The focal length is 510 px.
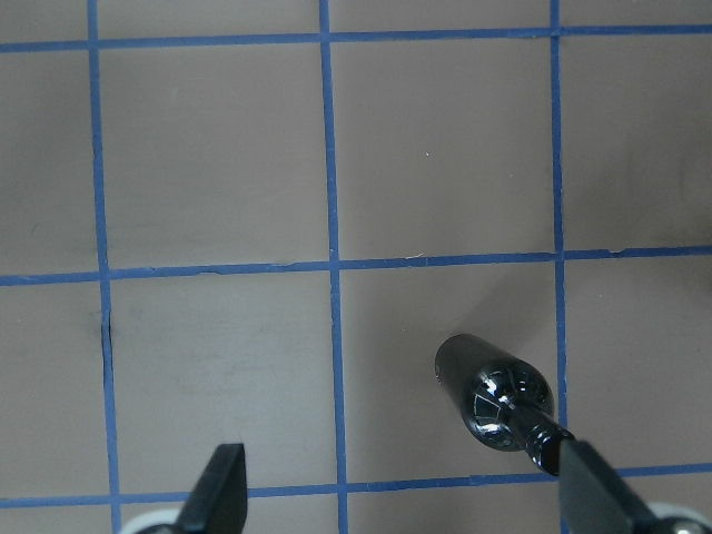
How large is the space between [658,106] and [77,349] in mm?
668

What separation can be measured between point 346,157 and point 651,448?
0.46 m

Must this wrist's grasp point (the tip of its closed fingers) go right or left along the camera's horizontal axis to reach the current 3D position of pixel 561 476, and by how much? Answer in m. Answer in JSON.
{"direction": "right", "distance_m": 0.045}

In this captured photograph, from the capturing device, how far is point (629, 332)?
0.56m

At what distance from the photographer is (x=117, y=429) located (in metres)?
0.54

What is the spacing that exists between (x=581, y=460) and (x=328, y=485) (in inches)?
18.32

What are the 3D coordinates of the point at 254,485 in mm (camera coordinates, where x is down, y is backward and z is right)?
(234, -547, -113)

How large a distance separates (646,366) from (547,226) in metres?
0.19

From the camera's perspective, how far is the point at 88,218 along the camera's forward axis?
0.54 meters

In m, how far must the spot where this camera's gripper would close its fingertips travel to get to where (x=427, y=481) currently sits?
0.43

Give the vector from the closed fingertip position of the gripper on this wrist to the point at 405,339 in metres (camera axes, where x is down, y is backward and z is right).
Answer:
(0.020, -0.389, 0.036)

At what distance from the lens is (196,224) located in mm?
540

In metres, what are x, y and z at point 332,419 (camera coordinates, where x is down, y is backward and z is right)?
(0.164, -0.548, -0.031)

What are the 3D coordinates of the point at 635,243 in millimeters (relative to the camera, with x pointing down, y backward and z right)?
(-25, -553, 296)

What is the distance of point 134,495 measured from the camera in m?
0.54

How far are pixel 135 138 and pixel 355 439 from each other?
0.39m

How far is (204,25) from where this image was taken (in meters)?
0.54

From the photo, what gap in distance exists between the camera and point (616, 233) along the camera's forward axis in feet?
1.81

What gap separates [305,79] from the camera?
53.9cm

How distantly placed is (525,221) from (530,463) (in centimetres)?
26.1

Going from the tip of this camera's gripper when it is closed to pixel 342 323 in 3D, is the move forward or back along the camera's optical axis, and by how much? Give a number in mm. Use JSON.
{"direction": "forward", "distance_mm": 386}

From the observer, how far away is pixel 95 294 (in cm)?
53.8
